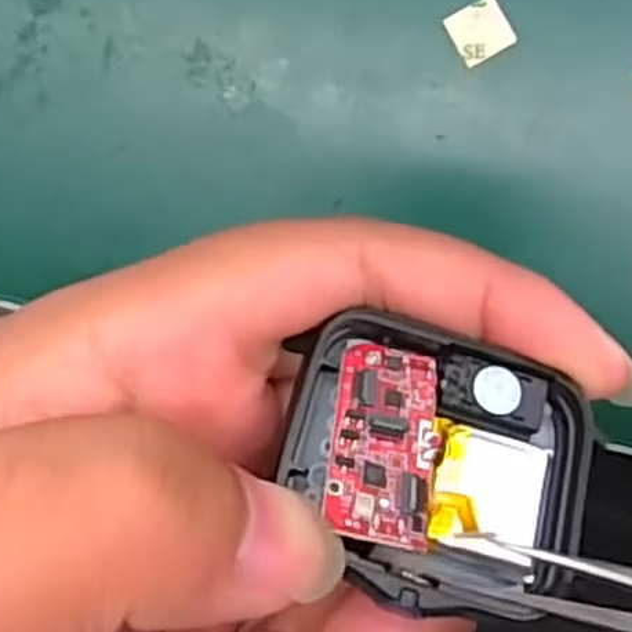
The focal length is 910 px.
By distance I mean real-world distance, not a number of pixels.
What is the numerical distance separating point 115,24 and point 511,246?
0.131m

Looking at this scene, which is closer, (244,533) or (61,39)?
(244,533)

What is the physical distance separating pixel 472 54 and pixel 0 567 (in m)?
0.195

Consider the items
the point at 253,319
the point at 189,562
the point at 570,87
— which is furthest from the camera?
the point at 570,87

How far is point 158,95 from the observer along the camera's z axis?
25.9 centimetres

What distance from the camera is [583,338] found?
13.6 cm

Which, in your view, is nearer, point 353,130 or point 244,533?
point 244,533

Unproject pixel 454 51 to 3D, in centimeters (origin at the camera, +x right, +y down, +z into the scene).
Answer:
(3.9, -7.4, 24.9)

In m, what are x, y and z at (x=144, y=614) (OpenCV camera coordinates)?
(-0.019, 0.033, 0.103)

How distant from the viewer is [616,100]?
24.8cm

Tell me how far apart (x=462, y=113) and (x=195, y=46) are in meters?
0.079

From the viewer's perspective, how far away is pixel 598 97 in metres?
0.248

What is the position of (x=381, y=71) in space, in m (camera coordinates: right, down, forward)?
(0.019, -0.069, 0.253)

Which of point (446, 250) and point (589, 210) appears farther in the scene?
point (589, 210)

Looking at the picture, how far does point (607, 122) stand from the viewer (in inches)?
9.81

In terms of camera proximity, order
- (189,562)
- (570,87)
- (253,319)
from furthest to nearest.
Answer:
1. (570,87)
2. (253,319)
3. (189,562)

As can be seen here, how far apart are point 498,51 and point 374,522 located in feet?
0.542

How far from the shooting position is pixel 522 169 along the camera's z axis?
0.255 m

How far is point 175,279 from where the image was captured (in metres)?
0.128

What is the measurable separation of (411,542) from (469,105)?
159 mm

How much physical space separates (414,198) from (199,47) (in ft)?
0.247

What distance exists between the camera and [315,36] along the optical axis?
10.02 inches

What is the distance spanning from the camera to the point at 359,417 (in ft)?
0.433
